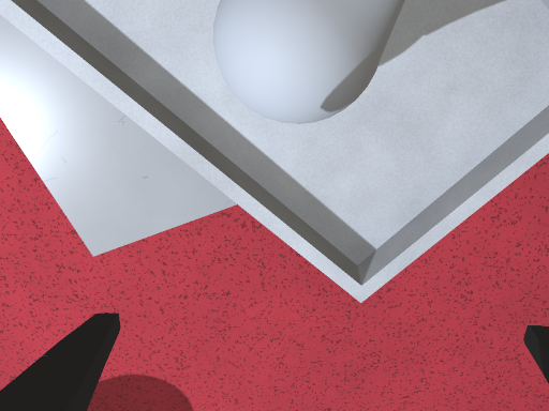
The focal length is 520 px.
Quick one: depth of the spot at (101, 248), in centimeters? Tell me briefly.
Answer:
The spot at (101, 248) has a depth from the camera of 24.4 centimeters.
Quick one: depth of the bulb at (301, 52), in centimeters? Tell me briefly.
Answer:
The bulb at (301, 52) has a depth from the camera of 14.5 centimeters.
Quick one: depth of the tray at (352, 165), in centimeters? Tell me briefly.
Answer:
The tray at (352, 165) has a depth from the camera of 21.9 centimeters.
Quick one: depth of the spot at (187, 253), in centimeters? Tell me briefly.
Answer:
The spot at (187, 253) has a depth from the camera of 24.5 centimeters.
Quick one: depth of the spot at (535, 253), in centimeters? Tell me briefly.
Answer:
The spot at (535, 253) has a depth from the camera of 23.9 centimeters.
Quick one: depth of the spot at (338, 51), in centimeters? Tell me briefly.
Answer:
The spot at (338, 51) has a depth from the camera of 14.7 centimeters.
